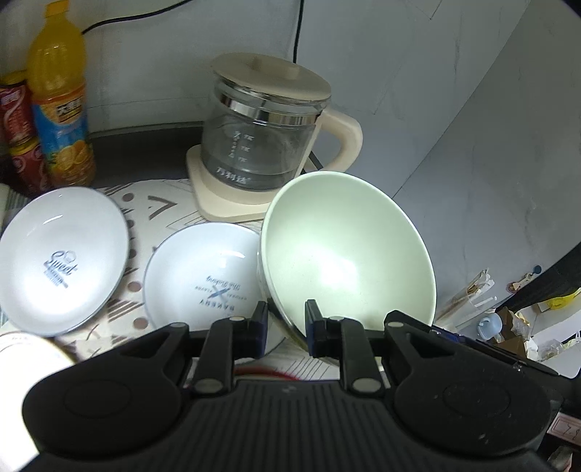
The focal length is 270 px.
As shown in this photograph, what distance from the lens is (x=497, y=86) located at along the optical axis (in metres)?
0.54

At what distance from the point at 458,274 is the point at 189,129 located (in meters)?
0.92

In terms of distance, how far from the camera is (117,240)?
0.879ft

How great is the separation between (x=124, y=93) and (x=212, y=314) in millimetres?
347

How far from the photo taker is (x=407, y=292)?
20.9 centimetres

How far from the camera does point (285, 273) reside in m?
0.21

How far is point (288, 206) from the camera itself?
197mm

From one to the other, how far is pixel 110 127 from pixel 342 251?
0.40 m

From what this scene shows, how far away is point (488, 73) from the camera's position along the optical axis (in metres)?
0.55

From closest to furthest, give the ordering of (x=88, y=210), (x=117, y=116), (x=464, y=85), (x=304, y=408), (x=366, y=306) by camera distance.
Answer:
(x=304, y=408)
(x=366, y=306)
(x=88, y=210)
(x=117, y=116)
(x=464, y=85)

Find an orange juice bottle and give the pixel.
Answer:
(60,98)

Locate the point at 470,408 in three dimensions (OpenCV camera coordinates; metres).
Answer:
(0.042, 0.038, 0.044)

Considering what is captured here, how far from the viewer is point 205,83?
1.197ft

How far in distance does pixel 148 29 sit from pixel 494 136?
2.952 ft

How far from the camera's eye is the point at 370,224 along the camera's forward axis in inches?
8.97

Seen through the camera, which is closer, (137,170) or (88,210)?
(88,210)

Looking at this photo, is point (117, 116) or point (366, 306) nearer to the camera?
point (366, 306)

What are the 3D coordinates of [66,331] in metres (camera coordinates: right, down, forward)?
(-0.241, 0.096, 0.206)
